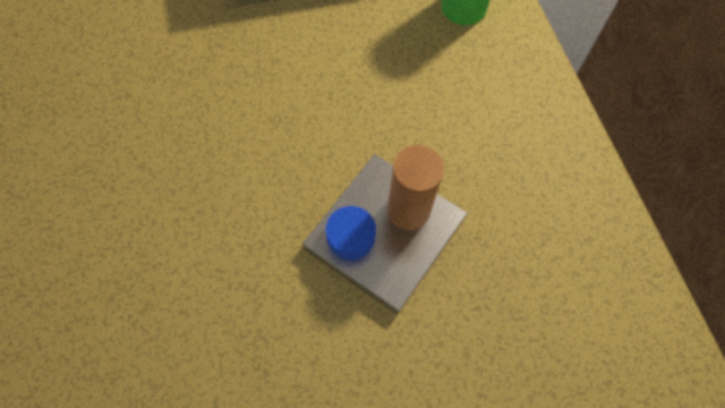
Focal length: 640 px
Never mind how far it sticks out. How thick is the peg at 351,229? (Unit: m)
0.03 m
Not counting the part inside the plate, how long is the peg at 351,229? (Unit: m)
0.01 m
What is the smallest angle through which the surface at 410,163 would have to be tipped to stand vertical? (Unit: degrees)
90°
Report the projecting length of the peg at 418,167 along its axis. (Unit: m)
0.05 m
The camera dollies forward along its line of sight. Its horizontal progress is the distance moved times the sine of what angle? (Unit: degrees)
24°
